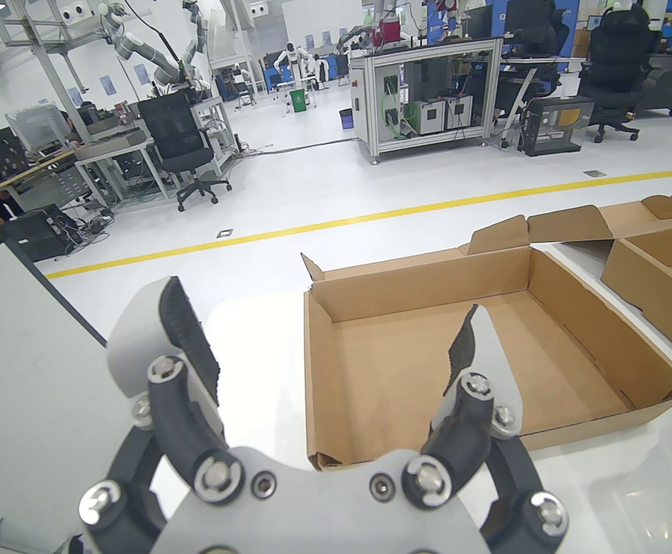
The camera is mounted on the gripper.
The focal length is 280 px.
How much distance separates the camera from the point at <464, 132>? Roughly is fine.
10 feet.

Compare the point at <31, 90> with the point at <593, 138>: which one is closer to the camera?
The point at <593, 138>.

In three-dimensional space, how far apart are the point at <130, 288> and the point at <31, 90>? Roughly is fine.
13 feet.

